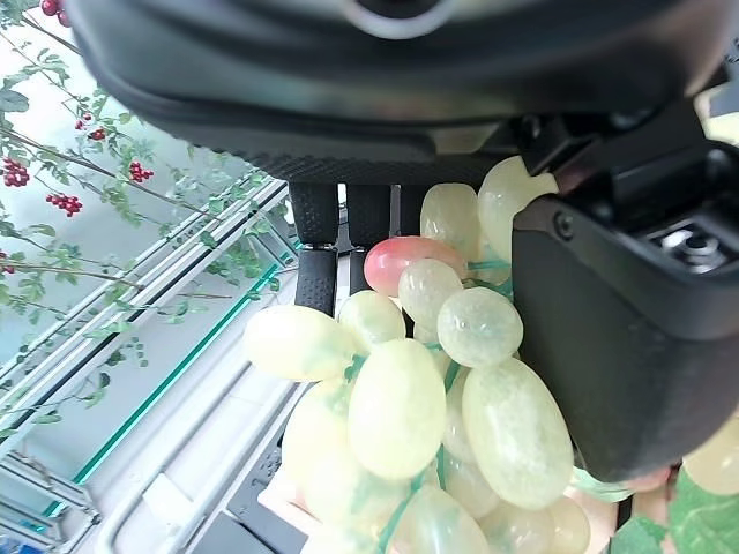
> Which is further into the scene, the spot at pixel (440, 245) or the spot at pixel (616, 450)?
The spot at pixel (440, 245)
> From where this photo was taken, how far away is the spot at pixel (543, 399)?
2.9in
> Would you say the spot at pixel (521, 282) or the spot at pixel (327, 222) is farther from the camera?
The spot at pixel (327, 222)
> Work out how far the spot at pixel (559, 526) is from the camera's viewpoint.
3.7in
